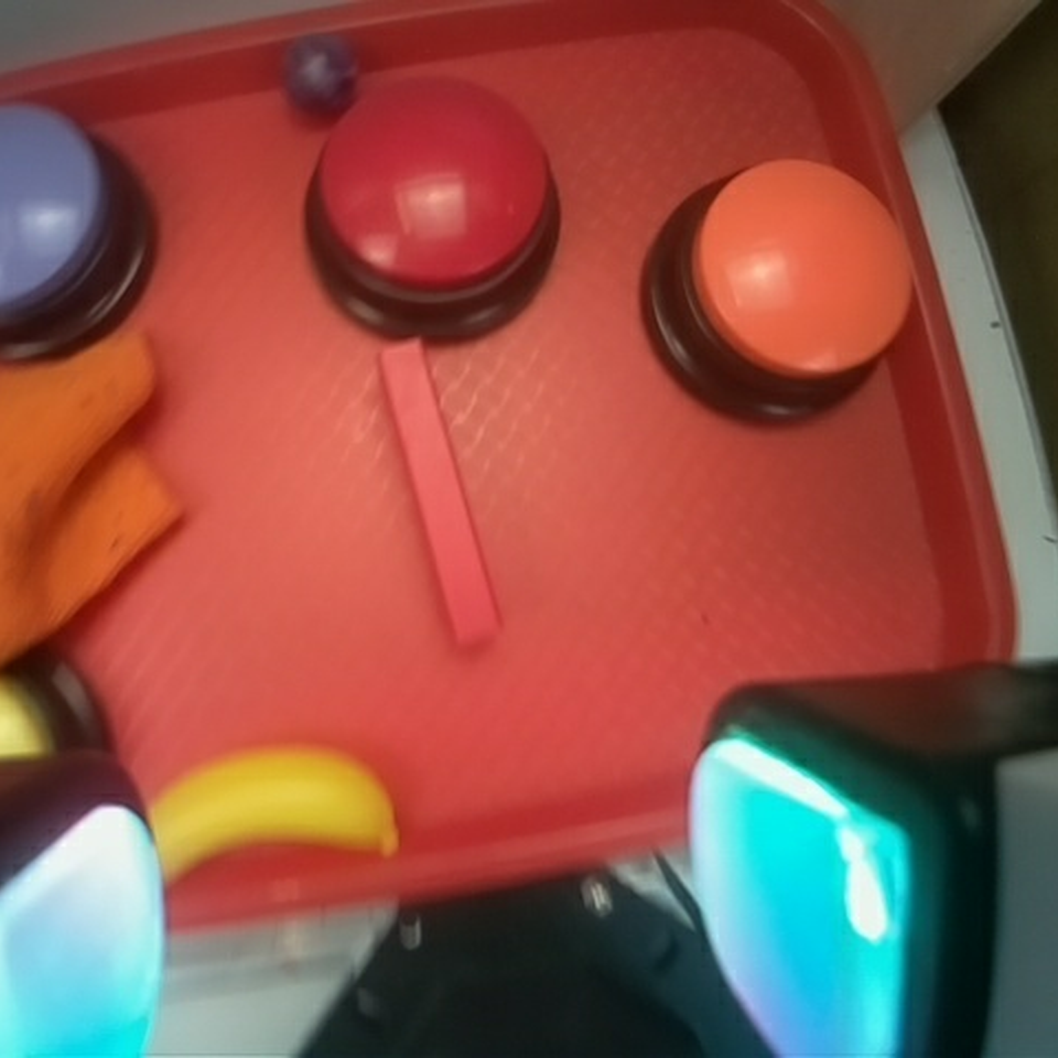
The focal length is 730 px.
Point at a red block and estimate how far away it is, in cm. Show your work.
Location: (437, 490)
Edge pixels: (397, 345), (480, 640)
Apparent span = √((480 - 397)² + (640 - 345)²) = 306 px
Physical span ≈ 10.3 cm
Distance = focal length · physical span / apparent span = 730 · 10.3 / 306 = 24.6 cm
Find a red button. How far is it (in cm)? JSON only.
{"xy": [433, 197], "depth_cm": 23.4}
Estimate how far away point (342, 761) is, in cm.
25.0
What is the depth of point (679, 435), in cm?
26.2
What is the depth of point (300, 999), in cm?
26.3
